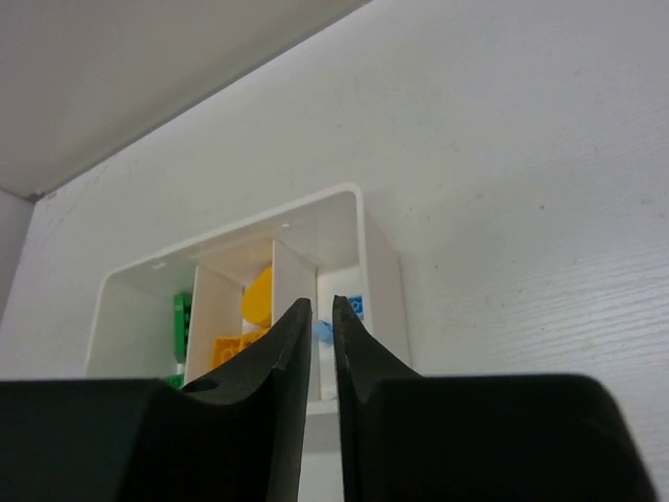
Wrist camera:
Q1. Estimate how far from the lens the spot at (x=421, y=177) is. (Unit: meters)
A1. 0.36

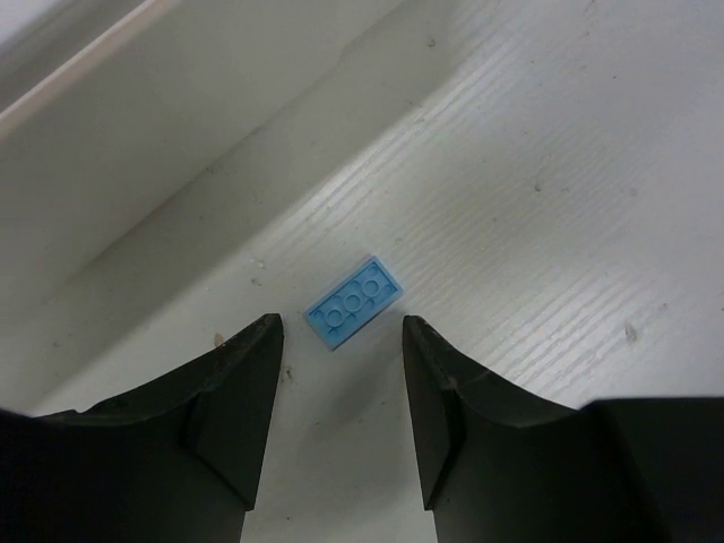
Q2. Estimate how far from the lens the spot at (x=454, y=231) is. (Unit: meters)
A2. 0.15

